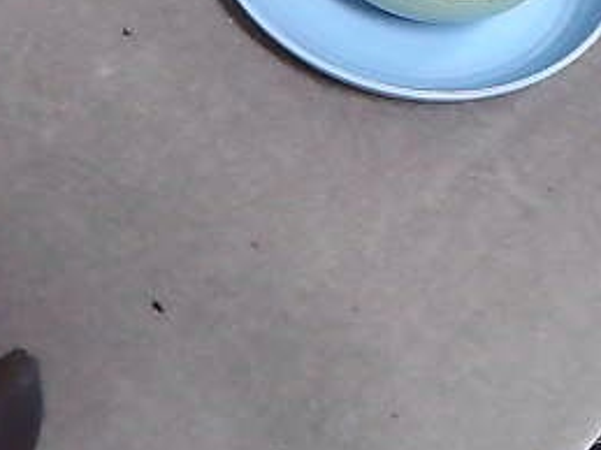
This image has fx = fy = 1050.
### Depth to the point at (379, 265), please.
I'd say 42 centimetres.

### Farther one, the point at (47, 430) or the point at (555, 8)?
The farther one is the point at (555, 8).

### How much distance separates the camera from the point at (488, 311)?
42 centimetres.

### distance from camera to the point at (87, 260)?
Looks like 42 centimetres.

